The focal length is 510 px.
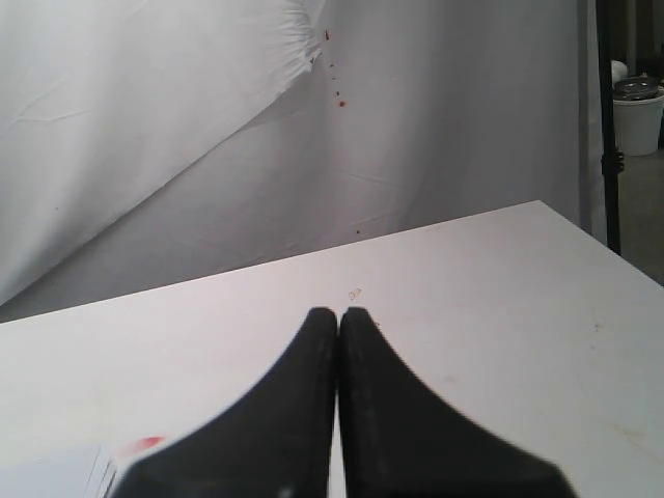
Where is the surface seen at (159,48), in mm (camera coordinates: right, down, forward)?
(-275, -287, 822)

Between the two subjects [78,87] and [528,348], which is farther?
[78,87]

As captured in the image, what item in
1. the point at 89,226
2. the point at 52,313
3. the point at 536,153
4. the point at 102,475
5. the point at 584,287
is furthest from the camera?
the point at 536,153

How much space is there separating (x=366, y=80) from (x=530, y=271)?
0.50m

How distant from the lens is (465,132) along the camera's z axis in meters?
0.97

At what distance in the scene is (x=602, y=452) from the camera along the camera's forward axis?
1.103ft

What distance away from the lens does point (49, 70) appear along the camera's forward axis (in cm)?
80.8

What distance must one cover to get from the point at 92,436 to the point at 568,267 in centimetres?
48.3

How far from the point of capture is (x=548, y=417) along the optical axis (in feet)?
1.21

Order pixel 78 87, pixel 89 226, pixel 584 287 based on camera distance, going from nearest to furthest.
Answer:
pixel 584 287 → pixel 78 87 → pixel 89 226

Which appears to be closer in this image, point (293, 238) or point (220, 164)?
point (220, 164)

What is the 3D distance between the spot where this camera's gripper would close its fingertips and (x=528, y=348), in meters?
0.37

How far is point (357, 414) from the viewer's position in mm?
74

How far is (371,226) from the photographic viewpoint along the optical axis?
3.334 feet

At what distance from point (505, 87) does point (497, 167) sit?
15.2cm

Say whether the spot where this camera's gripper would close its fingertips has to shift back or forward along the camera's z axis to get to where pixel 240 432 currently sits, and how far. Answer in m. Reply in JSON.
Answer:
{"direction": "back", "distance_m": 0.055}

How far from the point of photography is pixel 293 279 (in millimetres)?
628

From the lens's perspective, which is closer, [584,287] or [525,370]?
[525,370]

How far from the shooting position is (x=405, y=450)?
6.0cm

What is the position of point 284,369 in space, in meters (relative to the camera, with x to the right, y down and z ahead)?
(-0.008, 0.024, 0.086)

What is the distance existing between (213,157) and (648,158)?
89.59 inches

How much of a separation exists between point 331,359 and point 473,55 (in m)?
0.93

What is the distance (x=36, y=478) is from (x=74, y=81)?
2.045ft

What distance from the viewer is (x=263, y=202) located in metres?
0.96

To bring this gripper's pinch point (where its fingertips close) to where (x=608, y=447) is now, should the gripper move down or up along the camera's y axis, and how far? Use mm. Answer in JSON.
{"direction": "down", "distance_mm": 111}

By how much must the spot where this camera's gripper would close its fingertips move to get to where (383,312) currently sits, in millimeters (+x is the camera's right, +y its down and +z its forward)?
(52, 54, 408)

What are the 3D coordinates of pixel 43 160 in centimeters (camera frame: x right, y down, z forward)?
(-47.8, -11.3, 85.5)
